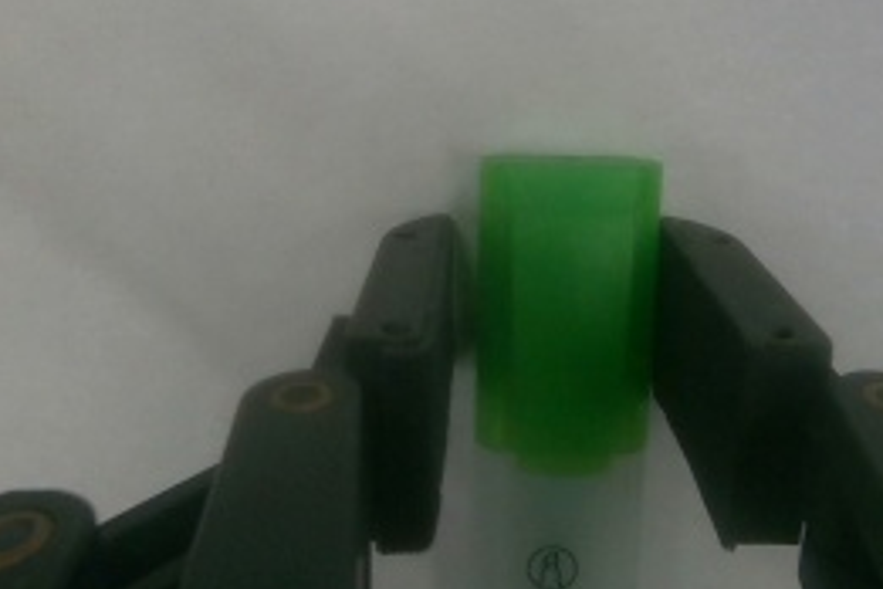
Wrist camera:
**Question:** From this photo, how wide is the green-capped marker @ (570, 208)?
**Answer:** 2.0 cm

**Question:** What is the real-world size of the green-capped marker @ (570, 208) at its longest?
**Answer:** 3.7 cm

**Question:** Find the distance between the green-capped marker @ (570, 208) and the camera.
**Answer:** 8.1 cm

